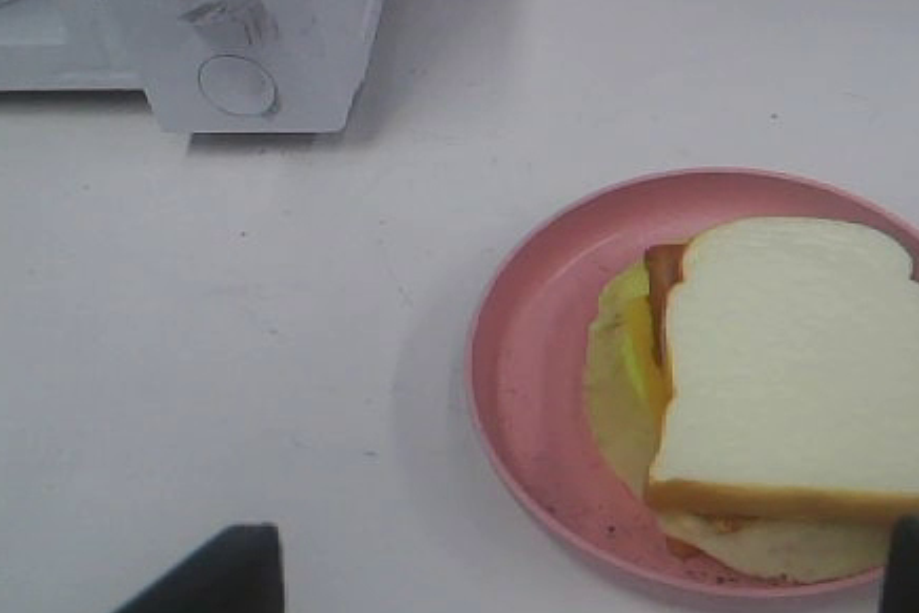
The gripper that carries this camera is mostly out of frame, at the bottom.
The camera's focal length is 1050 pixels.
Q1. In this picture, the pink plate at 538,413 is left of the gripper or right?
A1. left

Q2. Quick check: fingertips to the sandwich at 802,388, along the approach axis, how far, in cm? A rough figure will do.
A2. 24cm

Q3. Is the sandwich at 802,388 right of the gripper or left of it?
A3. right

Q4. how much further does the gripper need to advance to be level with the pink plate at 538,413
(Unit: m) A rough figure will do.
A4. 0.29m

